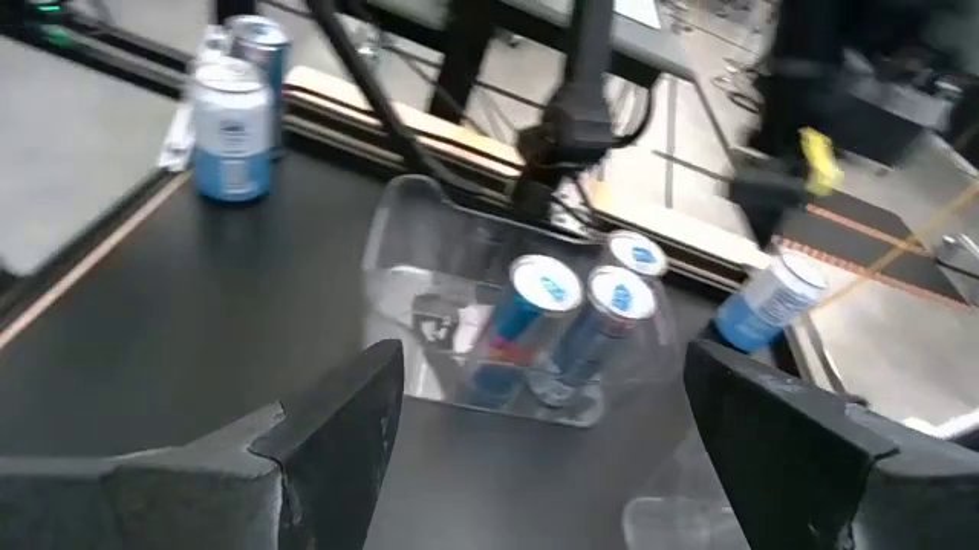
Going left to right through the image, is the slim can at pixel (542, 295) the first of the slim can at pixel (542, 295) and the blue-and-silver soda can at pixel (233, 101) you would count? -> no
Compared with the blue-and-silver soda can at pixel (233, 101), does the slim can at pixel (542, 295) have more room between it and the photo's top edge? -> yes
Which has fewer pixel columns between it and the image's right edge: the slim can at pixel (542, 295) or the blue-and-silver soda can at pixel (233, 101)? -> the slim can
